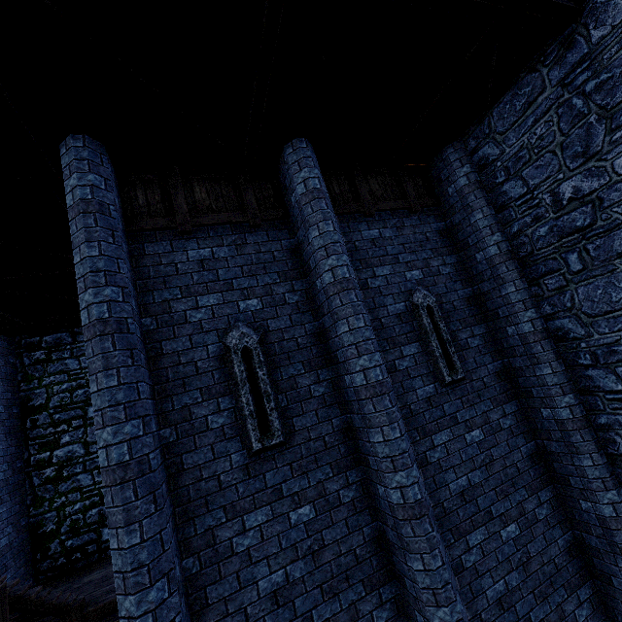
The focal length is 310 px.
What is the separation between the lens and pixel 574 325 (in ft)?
16.5

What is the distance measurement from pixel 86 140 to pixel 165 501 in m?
4.43

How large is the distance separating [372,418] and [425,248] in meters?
3.70

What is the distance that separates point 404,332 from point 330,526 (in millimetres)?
3154

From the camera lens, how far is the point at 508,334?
5762 mm

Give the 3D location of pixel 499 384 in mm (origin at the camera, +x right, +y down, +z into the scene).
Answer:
(3496, 1364, 5781)

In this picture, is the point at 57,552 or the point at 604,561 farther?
the point at 57,552

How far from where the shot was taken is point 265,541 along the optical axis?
3953 mm

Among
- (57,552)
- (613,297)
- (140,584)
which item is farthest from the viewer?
(57,552)

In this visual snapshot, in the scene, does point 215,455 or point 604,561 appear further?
point 604,561

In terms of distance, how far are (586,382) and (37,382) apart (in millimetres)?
13687

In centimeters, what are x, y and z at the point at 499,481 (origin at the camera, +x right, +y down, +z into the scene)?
(314, 285, 520)

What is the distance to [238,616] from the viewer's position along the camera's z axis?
3.65 meters

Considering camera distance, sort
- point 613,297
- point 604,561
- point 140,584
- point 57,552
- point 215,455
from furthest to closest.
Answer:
1. point 57,552
2. point 604,561
3. point 613,297
4. point 215,455
5. point 140,584

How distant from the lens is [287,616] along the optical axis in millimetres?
3793

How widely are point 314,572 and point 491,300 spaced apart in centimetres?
531

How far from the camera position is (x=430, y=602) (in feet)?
12.0

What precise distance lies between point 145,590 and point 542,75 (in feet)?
27.1

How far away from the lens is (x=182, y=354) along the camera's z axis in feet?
14.1

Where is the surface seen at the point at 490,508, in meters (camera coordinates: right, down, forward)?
(2.89, 3.18, 5.00)

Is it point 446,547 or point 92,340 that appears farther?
point 446,547

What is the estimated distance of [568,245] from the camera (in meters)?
4.92

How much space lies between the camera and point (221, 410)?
4238mm
